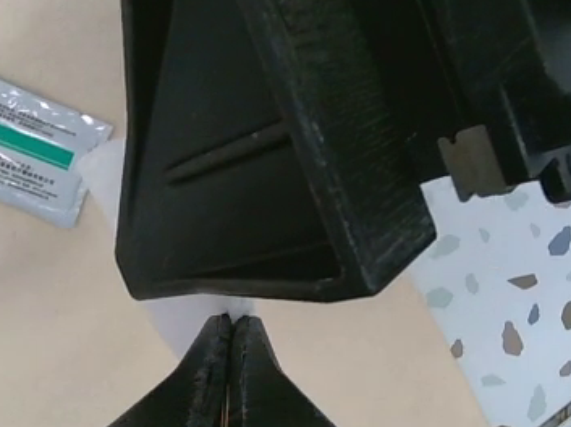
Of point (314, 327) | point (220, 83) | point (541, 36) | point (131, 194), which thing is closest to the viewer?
point (541, 36)

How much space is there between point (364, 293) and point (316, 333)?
0.223 metres

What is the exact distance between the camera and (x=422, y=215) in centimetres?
9.5

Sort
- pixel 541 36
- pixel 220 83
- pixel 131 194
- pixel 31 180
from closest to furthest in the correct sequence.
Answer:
pixel 541 36
pixel 220 83
pixel 131 194
pixel 31 180

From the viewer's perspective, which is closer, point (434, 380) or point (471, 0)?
point (471, 0)

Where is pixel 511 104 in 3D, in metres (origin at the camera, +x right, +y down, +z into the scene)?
(0.028, -0.013, 0.078)

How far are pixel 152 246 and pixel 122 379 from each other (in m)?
0.164

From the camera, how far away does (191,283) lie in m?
0.127

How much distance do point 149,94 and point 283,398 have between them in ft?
0.200

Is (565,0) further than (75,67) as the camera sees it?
No

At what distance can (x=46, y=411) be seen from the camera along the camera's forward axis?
0.880ft

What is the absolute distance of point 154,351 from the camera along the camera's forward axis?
28.0 cm

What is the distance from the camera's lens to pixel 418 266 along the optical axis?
32.1 cm

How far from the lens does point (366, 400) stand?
0.314 metres

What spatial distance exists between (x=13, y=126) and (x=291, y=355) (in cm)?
16.0

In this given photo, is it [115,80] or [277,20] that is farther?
[115,80]

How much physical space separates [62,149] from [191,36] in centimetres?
16.8

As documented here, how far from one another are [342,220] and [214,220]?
42 millimetres

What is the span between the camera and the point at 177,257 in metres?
0.129

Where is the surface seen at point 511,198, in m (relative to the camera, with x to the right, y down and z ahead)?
(0.119, -0.008, 0.334)

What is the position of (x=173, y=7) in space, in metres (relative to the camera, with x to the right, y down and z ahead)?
(-0.019, -0.036, 0.108)

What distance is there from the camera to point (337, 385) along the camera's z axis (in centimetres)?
30.8

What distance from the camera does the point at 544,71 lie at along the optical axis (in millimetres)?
74
